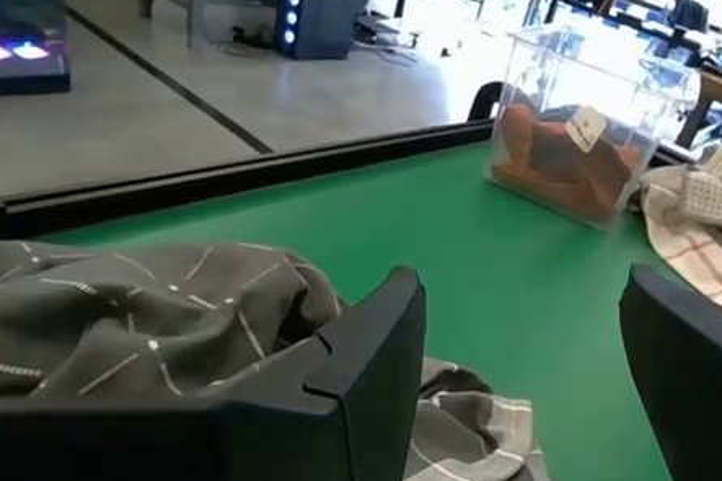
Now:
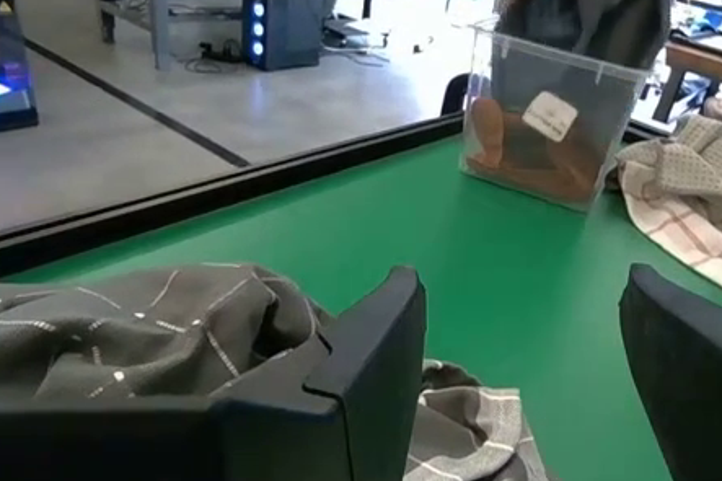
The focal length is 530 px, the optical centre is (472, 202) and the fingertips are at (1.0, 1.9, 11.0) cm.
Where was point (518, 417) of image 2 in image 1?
[529, 429]
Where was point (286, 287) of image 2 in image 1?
[314, 275]
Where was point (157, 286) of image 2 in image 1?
[192, 260]
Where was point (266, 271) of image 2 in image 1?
[297, 257]
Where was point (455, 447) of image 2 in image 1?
[466, 452]
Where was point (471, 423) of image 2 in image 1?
[483, 429]
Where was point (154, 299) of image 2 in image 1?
[188, 273]
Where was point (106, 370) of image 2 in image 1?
[141, 338]
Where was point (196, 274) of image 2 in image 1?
[230, 253]
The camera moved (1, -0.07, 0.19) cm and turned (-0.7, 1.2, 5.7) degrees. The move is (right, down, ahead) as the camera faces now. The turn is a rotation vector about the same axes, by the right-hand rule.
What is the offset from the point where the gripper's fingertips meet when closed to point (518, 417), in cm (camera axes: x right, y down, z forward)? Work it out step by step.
Match in image 1: (529, 429)
Lens distortion: small
Corrected for the turn = (529, 429) rotated by (0.7, -1.2, -5.7) degrees = (539, 415)
Shift in x = 539 - 518 = 21 px
Pixels from centre = 539 - 472 = 67 px
Depth = (focal length * move right - pixels from centre * move ahead) / shift = (530 * 1 - 67 * 0.19) / 21 = (530 - 12.73) / 21 = 517.27 / 21 = 24.6 cm
Right of the camera = (x - centre x) * depth / focal length = (518 - 472) * 24.6 / 530 = 2.1 cm
Down from the camera = (y - centre y) * depth / focal length = (417 - 202) * 24.6 / 530 = 10.0 cm
From the fingertips = (right, down, depth) - fingertips = (2.1, 10.0, 24.6) - (1.0, 1.9, 11.0) = (1.1, 8.1, 13.6) cm
Between the fingers? no
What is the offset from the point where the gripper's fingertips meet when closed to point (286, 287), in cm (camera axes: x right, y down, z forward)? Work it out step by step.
Match in image 1: (314, 275)
Lens distortion: small
Corrected for the turn = (314, 275) rotated by (0.7, -1.2, -5.7) degrees = (310, 285)
Shift in x = 310 - 286 = 24 px
Pixels from centre = 310 - 472 = -162 px
Depth = (focal length * move right - pixels from centre * move ahead) / shift = (530 * 1 - (-162) * 0.19) / 24 = (530 - (-30.78)) / 24 = 560.78 / 24 = 23.4 cm
Right of the camera = (x - centre x) * depth / focal length = (286 - 472) * 23.4 / 530 = -8.2 cm
Down from the camera = (y - centre y) * depth / focal length = (287 - 202) * 23.4 / 530 = 3.8 cm
From the fingertips = (right, down, depth) - fingertips = (-8.2, 3.8, 23.4) - (1.0, 1.9, 11.0) = (-9.2, 1.9, 12.4) cm
Between the fingers? no
